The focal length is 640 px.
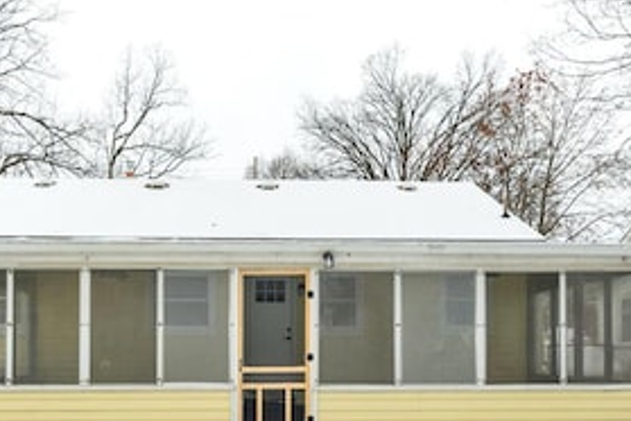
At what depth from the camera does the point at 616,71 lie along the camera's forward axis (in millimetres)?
6939

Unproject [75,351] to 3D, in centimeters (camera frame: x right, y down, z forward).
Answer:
(-276, 164, 703)

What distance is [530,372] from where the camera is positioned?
24.6 feet

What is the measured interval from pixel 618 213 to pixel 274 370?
879 inches

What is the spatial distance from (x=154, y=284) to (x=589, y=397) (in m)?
5.26

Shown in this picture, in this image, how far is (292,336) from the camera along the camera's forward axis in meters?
7.43

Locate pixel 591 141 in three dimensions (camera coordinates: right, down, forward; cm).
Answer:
(854, -203, 2079)

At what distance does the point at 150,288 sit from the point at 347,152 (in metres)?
23.0

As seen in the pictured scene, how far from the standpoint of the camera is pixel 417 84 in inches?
1135

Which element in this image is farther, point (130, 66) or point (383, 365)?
point (130, 66)

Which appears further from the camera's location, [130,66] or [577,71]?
[130,66]

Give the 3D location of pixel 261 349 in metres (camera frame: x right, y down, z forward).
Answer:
(-0.65, 1.66, 7.36)

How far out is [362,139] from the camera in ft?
96.9

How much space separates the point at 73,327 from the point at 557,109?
1831cm

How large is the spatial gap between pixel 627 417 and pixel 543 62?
4216 millimetres

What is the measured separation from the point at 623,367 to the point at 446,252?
257 centimetres

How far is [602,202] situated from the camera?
25939 mm

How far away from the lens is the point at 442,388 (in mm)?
7360

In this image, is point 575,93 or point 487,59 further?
point 487,59

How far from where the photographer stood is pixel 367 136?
29.5 meters

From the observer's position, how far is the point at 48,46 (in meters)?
23.5
